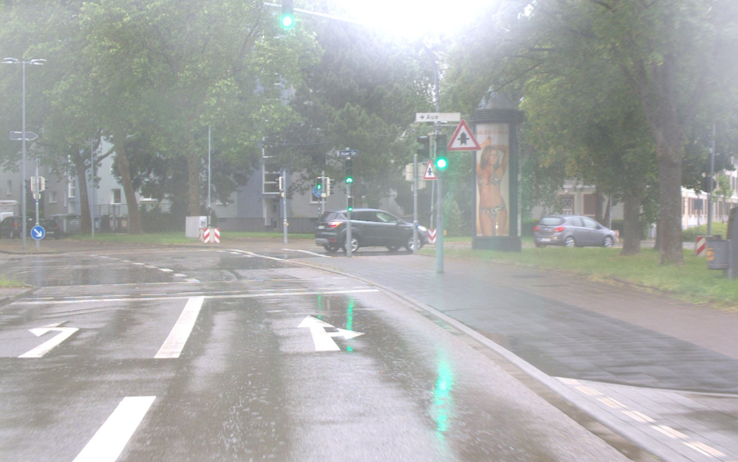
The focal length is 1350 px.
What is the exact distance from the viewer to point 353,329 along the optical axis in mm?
17179

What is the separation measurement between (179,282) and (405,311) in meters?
10.2

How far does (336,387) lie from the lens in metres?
12.0

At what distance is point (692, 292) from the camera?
2175 cm

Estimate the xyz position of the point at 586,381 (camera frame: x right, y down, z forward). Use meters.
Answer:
(1.97, 1.35, 12.24)

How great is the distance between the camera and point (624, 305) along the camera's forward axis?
20.7m

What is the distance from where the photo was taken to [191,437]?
9130 mm

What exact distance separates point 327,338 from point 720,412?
686 cm

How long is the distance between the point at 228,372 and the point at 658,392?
4.10 meters

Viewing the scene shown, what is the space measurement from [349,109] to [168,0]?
10.5m

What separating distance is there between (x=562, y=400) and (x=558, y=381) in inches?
33.3

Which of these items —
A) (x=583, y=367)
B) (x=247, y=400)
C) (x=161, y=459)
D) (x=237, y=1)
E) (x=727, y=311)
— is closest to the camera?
(x=161, y=459)

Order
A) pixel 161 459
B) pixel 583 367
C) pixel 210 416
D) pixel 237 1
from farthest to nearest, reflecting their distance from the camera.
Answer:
pixel 237 1 > pixel 583 367 > pixel 210 416 > pixel 161 459

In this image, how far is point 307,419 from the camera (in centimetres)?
998

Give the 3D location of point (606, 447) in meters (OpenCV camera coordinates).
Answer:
(1.54, 1.39, 8.74)

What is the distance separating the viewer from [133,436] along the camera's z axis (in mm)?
9244

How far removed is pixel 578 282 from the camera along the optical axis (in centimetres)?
2609

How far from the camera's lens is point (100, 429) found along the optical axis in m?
9.56

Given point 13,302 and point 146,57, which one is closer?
point 13,302

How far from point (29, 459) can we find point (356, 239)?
138 ft

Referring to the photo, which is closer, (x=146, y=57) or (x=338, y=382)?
(x=338, y=382)

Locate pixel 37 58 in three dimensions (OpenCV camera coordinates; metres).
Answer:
(-16.76, -8.64, 68.24)

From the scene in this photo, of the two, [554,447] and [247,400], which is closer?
[554,447]
